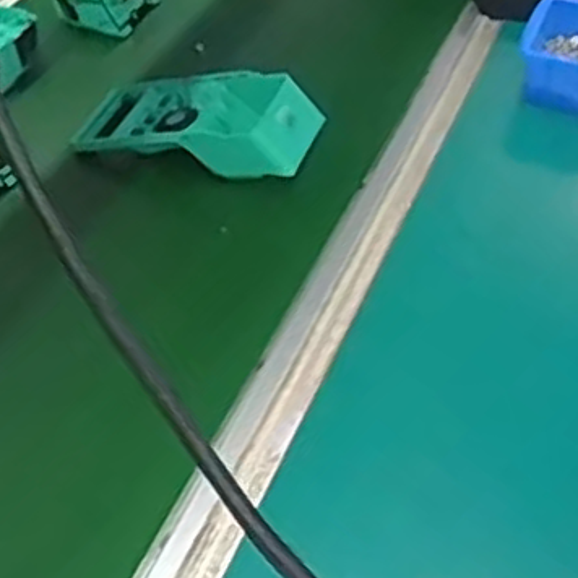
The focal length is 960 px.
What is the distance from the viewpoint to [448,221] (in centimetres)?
70.9

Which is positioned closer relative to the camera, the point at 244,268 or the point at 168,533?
the point at 168,533

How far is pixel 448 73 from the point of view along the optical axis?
0.810 metres

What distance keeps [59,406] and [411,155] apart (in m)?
0.325

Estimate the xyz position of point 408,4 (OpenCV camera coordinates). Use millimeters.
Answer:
(124, -299, 982)

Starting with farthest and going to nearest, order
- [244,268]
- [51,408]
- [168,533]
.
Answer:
[244,268] > [51,408] > [168,533]

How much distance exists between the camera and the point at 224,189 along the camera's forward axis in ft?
2.376

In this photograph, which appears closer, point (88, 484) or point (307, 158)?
point (88, 484)

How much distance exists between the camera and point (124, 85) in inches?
31.83

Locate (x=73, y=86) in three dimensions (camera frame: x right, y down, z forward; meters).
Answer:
(-0.179, -0.170, 0.818)

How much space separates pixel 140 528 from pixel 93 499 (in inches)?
1.31

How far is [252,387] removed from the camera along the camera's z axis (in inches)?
24.54

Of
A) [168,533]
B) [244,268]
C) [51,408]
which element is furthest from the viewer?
[244,268]

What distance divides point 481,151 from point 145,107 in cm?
27.1

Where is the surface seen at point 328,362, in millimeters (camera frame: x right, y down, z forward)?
(26, 47, 624)

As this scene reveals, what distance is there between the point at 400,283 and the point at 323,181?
0.104 m

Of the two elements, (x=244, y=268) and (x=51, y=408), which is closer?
(x=51, y=408)

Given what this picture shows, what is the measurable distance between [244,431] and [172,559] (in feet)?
0.293

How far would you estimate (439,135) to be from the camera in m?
0.775

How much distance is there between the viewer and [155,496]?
1.849 ft

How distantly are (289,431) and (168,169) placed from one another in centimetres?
25.3

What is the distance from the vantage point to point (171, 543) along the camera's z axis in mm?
544

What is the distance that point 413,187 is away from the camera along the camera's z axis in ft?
2.400
